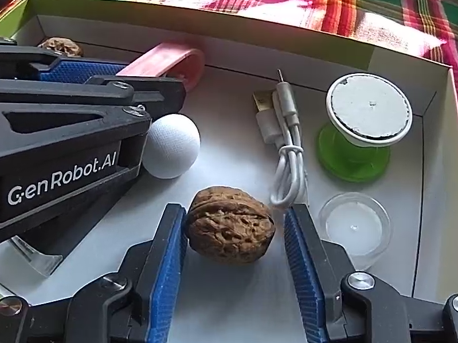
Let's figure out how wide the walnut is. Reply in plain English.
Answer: From the image, the width of the walnut is estimated at 2.8 cm.
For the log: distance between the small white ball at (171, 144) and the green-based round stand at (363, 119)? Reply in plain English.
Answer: The segment joining the small white ball and the green-based round stand has a length of 7.2 cm.
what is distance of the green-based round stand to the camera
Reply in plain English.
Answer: The distance between the lens and the green-based round stand is 12.1 cm.
